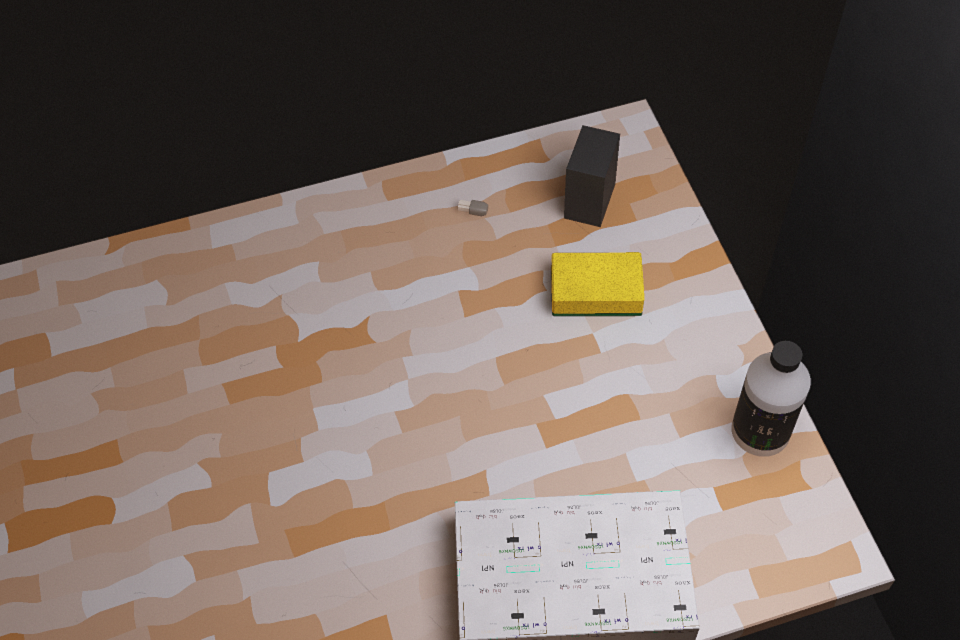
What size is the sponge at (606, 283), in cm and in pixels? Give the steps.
Physical span: about 10.8 cm
Endpoints: (551, 285), (643, 283)
Span in pixels = sqrt((643 - 551)^2 + (285 - 283)^2) = 92 px
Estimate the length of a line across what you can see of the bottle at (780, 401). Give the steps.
Physical span: about 6.4 cm
Endpoints: (742, 387), (801, 409)
Span in pixels = sqrt((801 - 742)^2 + (409 - 387)^2) = 63 px
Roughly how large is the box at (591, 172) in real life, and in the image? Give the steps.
Physical span: about 11.9 cm
Endpoints: (580, 222), (601, 129)
Span in pixels = sqrt((601 - 580)^2 + (222 - 129)^2) = 95 px
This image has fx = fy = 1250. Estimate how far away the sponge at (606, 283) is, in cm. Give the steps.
Depth = focal length * physical span / span in pixels = 1250 * 10.8 / 92 = 146.7 cm
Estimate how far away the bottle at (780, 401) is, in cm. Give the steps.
Depth = focal length * physical span / span in pixels = 1250 * 6.4 / 63 = 127.0 cm
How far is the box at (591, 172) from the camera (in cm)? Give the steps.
Depth = focal length * physical span / span in pixels = 1250 * 11.9 / 95 = 156.6 cm
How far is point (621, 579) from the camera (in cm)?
126.6
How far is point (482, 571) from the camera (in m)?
1.275
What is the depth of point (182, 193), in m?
2.621
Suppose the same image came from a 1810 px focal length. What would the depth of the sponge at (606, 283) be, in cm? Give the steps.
Depth = focal length * physical span / span in pixels = 1810 * 10.8 / 92 = 212.5 cm
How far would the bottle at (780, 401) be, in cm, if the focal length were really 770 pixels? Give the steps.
Depth = focal length * physical span / span in pixels = 770 * 6.4 / 63 = 78.2 cm
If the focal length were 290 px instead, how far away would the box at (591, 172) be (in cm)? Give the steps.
Depth = focal length * physical span / span in pixels = 290 * 11.9 / 95 = 36.3 cm
